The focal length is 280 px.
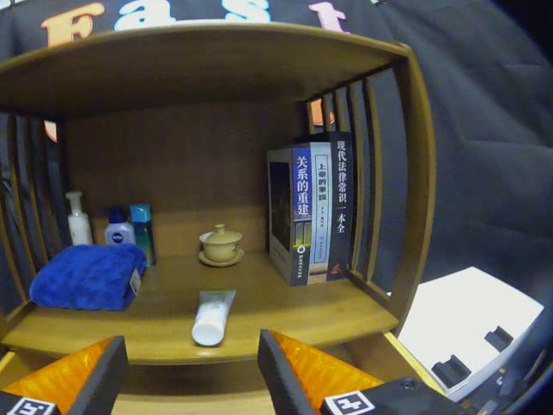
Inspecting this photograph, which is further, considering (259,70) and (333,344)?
(259,70)

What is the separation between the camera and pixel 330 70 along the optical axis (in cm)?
36.6

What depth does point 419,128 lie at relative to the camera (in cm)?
29.1

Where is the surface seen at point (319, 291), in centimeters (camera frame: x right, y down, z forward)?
(7.3, 14.7, 42.4)

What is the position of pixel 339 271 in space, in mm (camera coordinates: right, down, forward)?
(112, 121, 462)

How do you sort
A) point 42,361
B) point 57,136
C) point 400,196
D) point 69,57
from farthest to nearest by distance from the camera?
point 400,196, point 57,136, point 42,361, point 69,57

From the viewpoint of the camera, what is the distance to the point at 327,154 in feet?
1.357

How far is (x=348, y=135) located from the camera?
42.1cm

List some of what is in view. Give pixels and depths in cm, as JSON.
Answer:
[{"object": "countertop", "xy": [288, 311], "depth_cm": 36.6}, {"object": "blue towel", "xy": [88, 277], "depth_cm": 33.0}, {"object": "white tube", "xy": [212, 317], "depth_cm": 29.4}, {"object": "lidded cup", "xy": [221, 244], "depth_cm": 50.6}]

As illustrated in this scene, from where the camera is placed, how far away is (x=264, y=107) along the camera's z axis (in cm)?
59.5

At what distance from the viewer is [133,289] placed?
37.3 cm

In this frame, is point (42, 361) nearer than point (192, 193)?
Yes

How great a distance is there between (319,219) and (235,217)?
24.0 centimetres

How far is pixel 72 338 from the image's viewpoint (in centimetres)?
24.1

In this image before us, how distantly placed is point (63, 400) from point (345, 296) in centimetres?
40.4

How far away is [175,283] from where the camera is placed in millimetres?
437

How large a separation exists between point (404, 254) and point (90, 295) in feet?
1.390

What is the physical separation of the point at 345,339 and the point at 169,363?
0.210m
